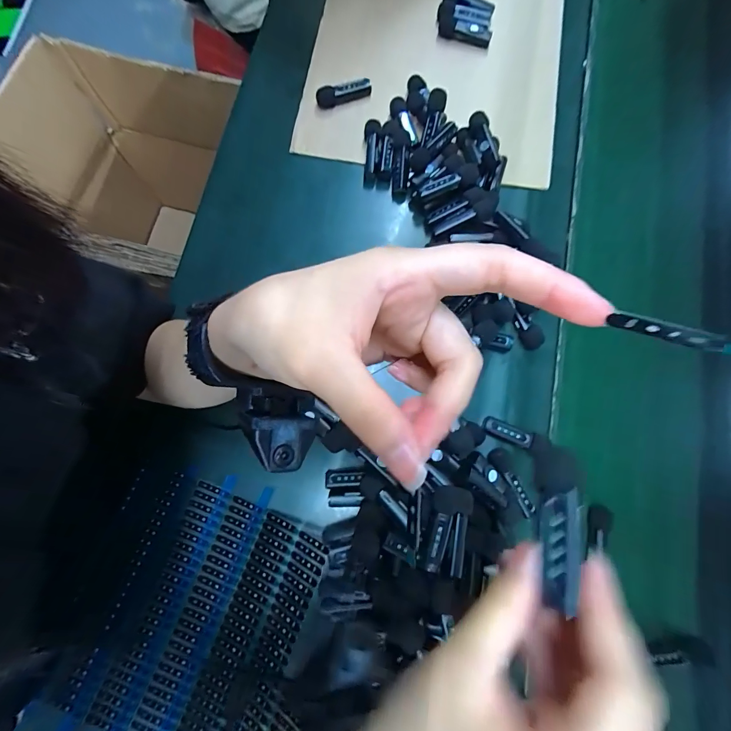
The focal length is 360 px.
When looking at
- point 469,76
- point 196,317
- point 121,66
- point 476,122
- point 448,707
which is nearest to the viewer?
point 448,707

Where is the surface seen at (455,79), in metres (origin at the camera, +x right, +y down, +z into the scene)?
(0.187, -0.592, 0.743)

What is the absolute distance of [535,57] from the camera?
2.137 feet

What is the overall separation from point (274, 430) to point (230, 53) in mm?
1032

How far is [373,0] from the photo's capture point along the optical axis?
0.537 meters

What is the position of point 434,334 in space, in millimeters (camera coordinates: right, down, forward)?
(26, -12, 134)

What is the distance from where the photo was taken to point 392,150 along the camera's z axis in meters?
0.410

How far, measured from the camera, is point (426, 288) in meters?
0.122

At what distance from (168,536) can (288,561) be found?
11.5cm

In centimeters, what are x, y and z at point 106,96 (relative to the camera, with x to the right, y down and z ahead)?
(-46.0, -47.8, 63.7)

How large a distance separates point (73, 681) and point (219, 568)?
0.142 m

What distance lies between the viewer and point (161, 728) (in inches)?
11.57

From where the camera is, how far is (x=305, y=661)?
0.919 ft

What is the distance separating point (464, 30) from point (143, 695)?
768mm

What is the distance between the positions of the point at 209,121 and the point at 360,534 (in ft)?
2.288

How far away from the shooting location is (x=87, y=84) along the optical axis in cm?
62.1

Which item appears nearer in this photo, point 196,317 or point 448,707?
point 448,707

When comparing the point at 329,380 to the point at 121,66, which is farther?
the point at 121,66

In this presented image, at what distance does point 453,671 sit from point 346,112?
1.670ft

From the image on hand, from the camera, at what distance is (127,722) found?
0.295 meters

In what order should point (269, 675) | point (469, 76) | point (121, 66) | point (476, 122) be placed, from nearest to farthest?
point (269, 675) < point (476, 122) < point (121, 66) < point (469, 76)

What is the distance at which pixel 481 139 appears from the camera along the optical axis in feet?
1.255

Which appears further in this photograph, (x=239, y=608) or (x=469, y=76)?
(x=469, y=76)
